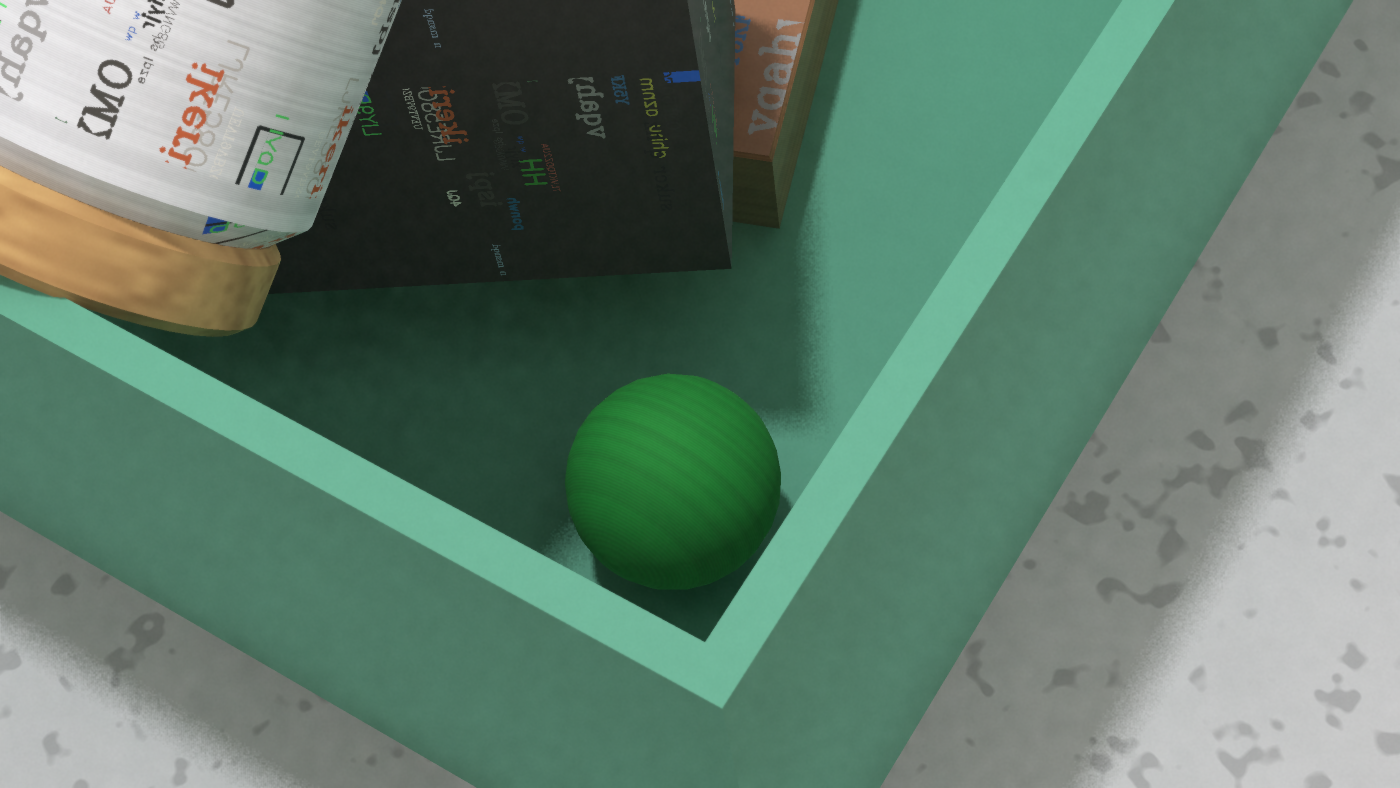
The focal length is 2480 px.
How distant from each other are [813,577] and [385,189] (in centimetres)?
14.0

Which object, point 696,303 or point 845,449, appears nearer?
point 845,449

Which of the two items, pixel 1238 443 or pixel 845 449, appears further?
pixel 1238 443

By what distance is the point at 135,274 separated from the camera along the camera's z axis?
0.373 metres

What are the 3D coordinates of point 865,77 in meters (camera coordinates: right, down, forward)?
(0.035, -0.067, 0.522)

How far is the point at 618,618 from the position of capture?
33.9 cm

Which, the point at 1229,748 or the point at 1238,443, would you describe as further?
the point at 1238,443

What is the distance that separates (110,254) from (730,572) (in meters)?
0.137

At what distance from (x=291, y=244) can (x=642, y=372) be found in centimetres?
7.6

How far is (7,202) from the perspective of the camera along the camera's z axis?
36.8 centimetres

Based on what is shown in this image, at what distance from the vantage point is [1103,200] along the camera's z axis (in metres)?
0.399

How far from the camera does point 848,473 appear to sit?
1.137 feet

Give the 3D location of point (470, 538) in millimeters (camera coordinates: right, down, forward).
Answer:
(-32, 20, 347)

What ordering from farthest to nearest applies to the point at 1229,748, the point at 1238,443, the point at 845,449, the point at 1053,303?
the point at 1238,443
the point at 1229,748
the point at 1053,303
the point at 845,449

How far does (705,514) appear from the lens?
43.9 cm

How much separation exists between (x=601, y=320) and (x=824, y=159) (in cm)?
5.8

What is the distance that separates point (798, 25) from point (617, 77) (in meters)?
0.088

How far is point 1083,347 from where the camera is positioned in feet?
1.431

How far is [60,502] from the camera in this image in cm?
45.5

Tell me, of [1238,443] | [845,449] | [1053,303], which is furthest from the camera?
[1238,443]

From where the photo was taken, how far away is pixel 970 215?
503mm

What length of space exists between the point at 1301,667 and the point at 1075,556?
0.151 ft

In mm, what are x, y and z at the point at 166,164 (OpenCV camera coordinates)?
(-79, -34, 367)
